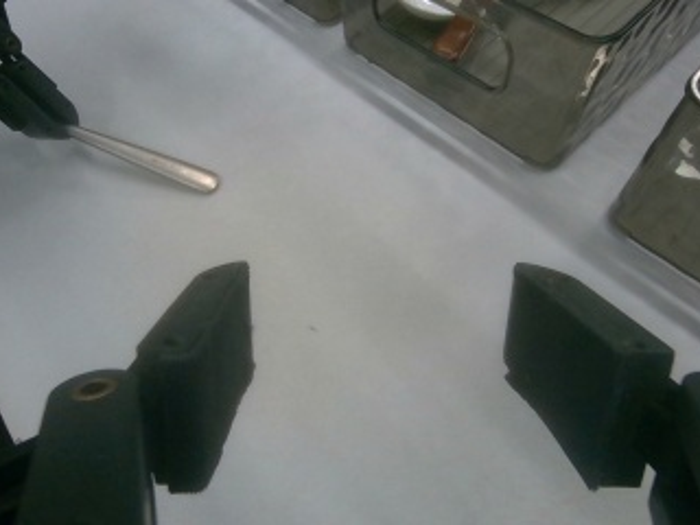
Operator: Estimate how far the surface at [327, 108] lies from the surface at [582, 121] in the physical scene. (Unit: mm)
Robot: 133
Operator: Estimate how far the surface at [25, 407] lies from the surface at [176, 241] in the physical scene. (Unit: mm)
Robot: 100
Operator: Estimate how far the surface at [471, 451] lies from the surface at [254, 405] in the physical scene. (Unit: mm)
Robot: 89
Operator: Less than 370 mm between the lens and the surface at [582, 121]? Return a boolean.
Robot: True
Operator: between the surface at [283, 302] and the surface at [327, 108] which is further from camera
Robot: surface at [327, 108]
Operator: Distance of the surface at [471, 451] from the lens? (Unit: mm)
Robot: 184
